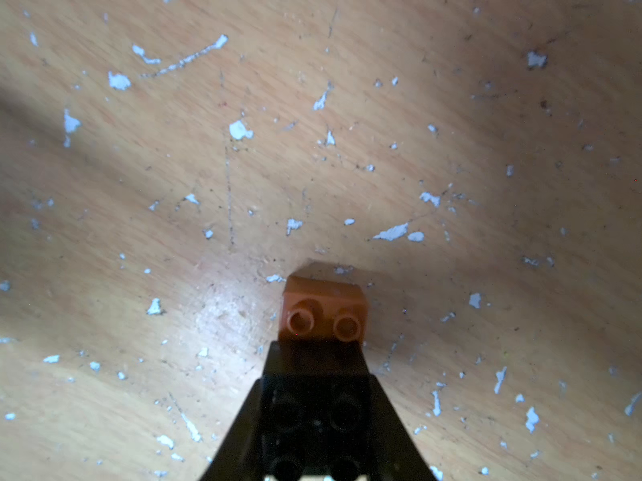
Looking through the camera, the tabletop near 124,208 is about 10.7 cm away.
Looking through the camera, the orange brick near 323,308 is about 9.1 cm away.
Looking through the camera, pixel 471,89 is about 10.9 cm away.
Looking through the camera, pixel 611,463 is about 13.5 cm away.
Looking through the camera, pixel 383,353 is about 12.2 cm away.
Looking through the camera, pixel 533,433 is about 13.1 cm away.
